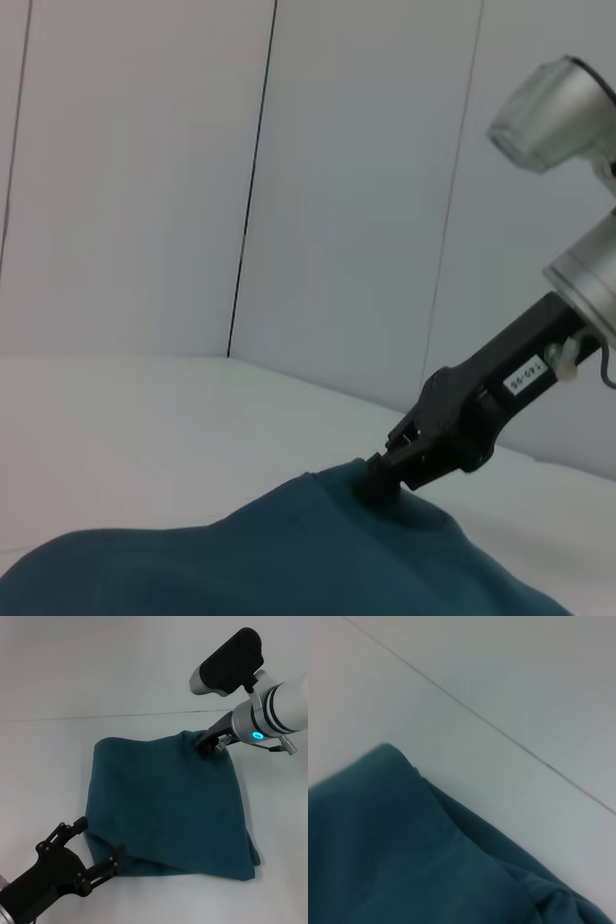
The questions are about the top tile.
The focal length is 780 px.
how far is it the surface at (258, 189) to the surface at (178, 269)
~19.3 centimetres
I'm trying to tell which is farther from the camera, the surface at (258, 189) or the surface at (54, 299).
the surface at (258, 189)
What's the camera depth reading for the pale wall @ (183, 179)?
~120.8 centimetres
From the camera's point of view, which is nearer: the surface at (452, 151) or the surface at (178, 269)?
the surface at (452, 151)
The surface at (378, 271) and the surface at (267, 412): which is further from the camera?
the surface at (378, 271)
